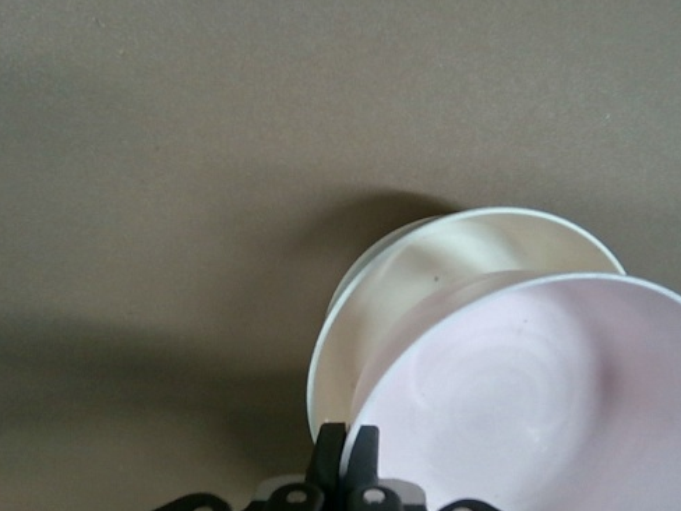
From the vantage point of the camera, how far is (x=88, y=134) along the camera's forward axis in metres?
0.179

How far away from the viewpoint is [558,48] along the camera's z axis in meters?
0.193

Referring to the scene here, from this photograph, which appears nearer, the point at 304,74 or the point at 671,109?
the point at 304,74

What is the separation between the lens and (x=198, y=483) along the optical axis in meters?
0.215

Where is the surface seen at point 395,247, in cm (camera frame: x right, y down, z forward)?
(2.0, -0.3, 19.2)

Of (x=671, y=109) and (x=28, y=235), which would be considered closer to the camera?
(x=28, y=235)

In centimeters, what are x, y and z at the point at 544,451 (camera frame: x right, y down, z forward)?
(7.3, 7.0, 18.5)

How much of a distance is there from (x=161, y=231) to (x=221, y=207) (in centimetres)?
2.2

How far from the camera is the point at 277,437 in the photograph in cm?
21.4

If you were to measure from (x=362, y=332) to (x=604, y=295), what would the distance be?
83 millimetres

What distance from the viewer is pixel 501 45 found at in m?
0.190

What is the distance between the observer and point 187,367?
202 mm

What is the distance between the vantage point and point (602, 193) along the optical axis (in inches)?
8.28

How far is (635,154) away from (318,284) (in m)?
0.136

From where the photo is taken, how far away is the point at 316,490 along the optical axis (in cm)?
12.0

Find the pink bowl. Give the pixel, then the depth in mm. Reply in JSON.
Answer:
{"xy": [560, 422], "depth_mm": 184}

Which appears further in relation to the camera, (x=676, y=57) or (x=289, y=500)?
(x=676, y=57)

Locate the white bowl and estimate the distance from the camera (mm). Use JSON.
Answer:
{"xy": [406, 296], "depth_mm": 197}

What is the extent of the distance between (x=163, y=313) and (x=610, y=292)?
0.149 m
